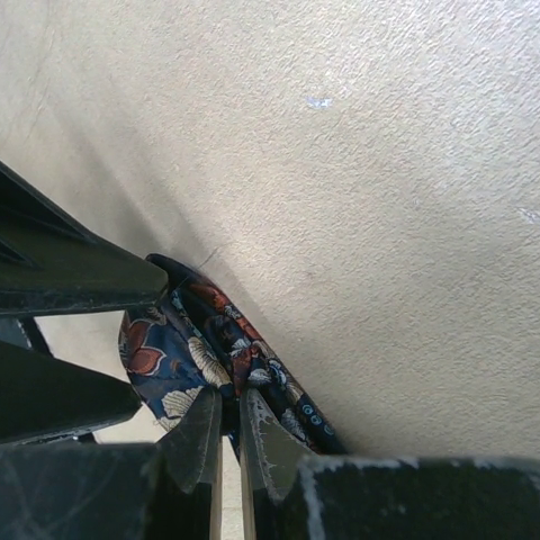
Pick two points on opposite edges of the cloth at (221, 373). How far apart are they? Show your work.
True size ≈ 4.1 cm
Opposite edges: (159, 422), (263, 341)
Apparent size = √((263 - 159)² + (422 - 341)²) = 132 px
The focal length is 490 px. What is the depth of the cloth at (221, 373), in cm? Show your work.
Distance = focal length · true size / apparent size = 490 · 4.1 / 132 = 15.2 cm
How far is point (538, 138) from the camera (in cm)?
8.6
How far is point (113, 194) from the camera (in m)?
0.199
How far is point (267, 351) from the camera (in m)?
0.149
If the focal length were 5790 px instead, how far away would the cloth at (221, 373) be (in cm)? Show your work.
Distance = focal length · true size / apparent size = 5790 · 4.1 / 132 = 179.8 cm
